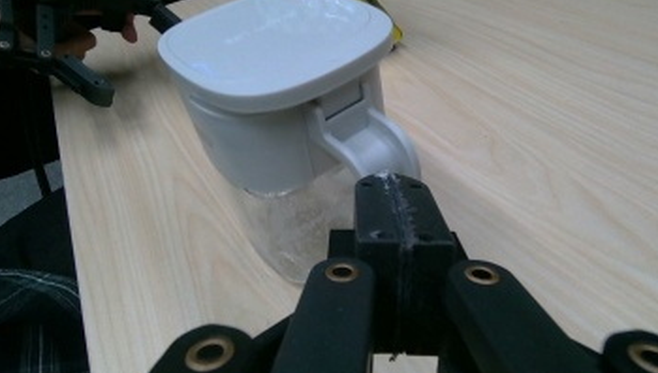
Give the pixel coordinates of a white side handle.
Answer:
(373, 138)

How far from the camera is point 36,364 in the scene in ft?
1.042

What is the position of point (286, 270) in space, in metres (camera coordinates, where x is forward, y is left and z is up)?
(0.203, 0.021, -0.041)

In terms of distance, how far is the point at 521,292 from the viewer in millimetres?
65

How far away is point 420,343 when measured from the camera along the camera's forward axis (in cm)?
8.0

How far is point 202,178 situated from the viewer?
27.8cm

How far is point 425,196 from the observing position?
0.097 m

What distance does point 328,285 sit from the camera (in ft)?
0.226

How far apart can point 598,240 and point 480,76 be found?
0.532 feet

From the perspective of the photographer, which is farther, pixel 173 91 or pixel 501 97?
pixel 173 91

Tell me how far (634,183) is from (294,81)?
0.660 ft

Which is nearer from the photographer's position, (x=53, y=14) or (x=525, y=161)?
(x=525, y=161)

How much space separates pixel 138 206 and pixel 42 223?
6.62 inches

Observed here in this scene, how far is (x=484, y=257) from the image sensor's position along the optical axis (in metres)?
0.200

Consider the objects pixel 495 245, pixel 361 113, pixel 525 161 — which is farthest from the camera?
pixel 525 161

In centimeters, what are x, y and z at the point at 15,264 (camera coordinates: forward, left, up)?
(34.3, 25.5, -6.4)

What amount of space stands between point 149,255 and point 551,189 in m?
0.231

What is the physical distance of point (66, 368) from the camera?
1.069 ft
